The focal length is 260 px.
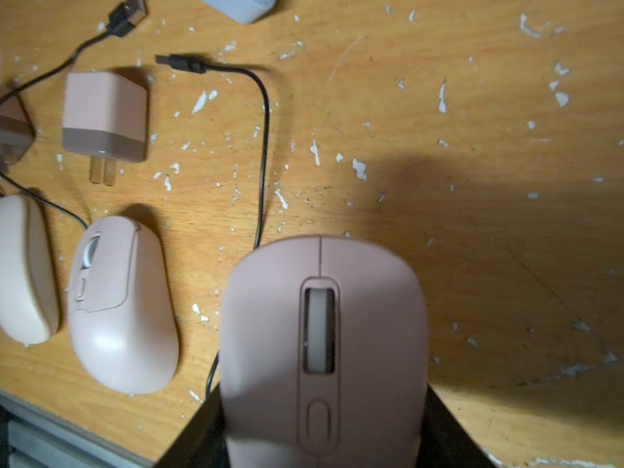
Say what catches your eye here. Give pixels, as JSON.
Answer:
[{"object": "pink wireless mouse", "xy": [322, 324]}]

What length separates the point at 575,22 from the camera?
10.0 centimetres

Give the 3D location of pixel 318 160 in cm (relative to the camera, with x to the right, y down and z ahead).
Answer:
(0.4, -3.6, 13.6)

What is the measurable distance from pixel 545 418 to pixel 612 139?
0.356 ft

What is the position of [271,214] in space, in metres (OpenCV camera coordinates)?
(-0.022, -0.010, 0.147)

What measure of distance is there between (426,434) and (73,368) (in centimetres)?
26.7

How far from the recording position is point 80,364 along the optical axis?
0.684 ft

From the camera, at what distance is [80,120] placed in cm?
15.2

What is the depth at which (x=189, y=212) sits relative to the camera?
0.540ft

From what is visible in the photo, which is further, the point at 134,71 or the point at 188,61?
the point at 134,71

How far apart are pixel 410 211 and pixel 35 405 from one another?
344 millimetres

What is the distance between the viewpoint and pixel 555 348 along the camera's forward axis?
0.109m

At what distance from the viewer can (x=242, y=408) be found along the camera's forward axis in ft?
0.215

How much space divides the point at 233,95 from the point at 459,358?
17.2 cm

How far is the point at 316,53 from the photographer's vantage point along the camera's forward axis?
0.132 metres

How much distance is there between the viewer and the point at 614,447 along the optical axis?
10.5 cm

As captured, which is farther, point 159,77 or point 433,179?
point 159,77
